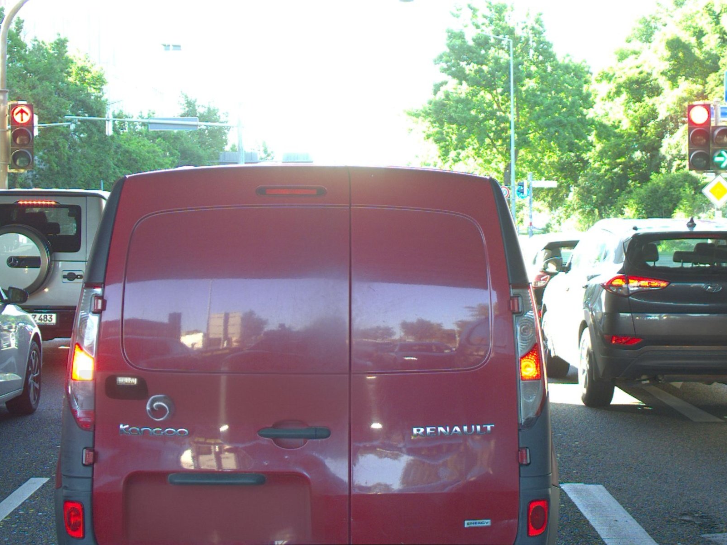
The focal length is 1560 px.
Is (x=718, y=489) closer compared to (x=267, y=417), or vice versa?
(x=267, y=417)

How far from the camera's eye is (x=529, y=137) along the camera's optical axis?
73.0m

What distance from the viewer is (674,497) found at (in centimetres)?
915

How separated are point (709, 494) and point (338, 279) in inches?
193

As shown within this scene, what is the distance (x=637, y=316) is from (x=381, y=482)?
7.97m

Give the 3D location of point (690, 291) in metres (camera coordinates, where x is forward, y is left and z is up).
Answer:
(12.58, -2.64, -0.15)

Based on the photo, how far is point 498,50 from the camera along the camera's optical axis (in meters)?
73.5

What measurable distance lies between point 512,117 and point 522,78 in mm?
2280

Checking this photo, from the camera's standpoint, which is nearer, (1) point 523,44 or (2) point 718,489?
(2) point 718,489

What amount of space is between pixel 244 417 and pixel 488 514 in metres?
0.86

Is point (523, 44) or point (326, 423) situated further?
point (523, 44)

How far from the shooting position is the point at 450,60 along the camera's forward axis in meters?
76.0

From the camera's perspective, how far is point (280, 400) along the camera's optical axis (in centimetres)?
509

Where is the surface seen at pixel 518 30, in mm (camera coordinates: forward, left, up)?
(71668, -7151, 11088)

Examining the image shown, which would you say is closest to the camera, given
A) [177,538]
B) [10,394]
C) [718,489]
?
[177,538]

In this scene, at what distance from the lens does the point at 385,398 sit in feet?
16.7

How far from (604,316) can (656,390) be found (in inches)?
30.6

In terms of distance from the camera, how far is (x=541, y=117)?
236ft

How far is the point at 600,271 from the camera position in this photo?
14.3 meters

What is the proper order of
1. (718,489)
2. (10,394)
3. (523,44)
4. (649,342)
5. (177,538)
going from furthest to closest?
(523,44)
(649,342)
(10,394)
(718,489)
(177,538)

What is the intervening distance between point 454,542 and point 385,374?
0.59m

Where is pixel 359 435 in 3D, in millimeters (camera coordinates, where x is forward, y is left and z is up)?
(5065, 15, -527)

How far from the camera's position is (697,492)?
9347mm
